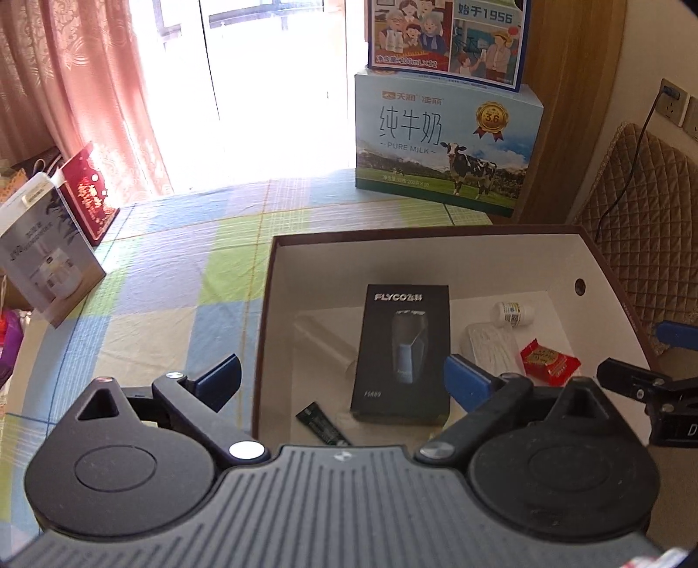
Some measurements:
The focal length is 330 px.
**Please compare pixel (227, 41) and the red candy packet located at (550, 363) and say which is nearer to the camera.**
the red candy packet located at (550, 363)

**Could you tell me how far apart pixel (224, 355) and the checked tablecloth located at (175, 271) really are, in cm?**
17.2 centimeters

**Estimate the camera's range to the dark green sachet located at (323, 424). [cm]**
28.0 centimeters

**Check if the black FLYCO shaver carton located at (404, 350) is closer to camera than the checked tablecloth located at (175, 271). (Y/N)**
Y

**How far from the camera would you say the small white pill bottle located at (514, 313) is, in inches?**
13.2 inches

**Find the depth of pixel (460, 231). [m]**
0.297 meters

